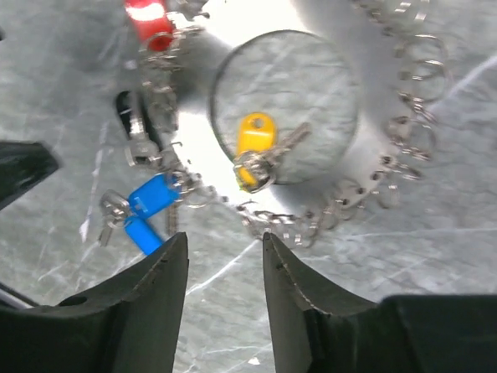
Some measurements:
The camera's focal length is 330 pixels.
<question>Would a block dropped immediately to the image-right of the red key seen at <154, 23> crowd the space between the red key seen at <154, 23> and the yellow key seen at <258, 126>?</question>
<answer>yes</answer>
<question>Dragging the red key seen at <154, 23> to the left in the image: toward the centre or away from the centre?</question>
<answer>away from the centre</answer>
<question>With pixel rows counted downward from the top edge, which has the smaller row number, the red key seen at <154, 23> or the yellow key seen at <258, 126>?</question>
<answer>the red key</answer>
